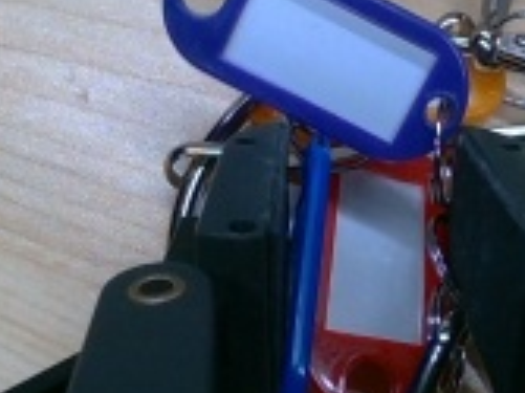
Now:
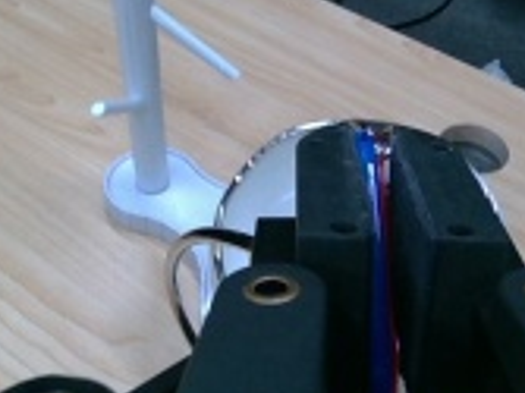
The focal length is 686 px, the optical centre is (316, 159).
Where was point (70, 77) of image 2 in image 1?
out of view
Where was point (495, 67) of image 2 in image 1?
out of view
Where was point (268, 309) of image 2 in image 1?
on the gripper
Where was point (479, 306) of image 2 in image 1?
on the gripper
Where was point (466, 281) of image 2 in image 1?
on the gripper
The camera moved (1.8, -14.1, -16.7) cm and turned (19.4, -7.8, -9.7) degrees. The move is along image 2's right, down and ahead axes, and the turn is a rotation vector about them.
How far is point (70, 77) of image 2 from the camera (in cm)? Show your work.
In image 1: out of view, so can't triangulate
Depth by eye ≈ 50.1 cm
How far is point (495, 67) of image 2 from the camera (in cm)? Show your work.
In image 1: out of view, so can't triangulate
Depth by eye ≈ 159.1 cm
